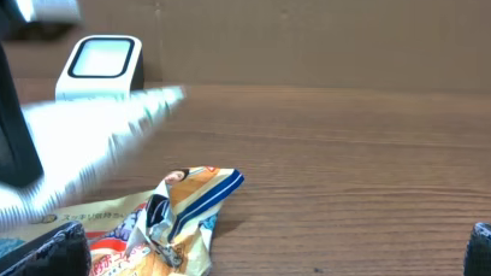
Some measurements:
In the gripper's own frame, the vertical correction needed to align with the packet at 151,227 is 12.5 cm down.
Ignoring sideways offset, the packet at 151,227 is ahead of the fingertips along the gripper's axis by 14.2 cm.
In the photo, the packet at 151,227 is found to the left of the gripper.
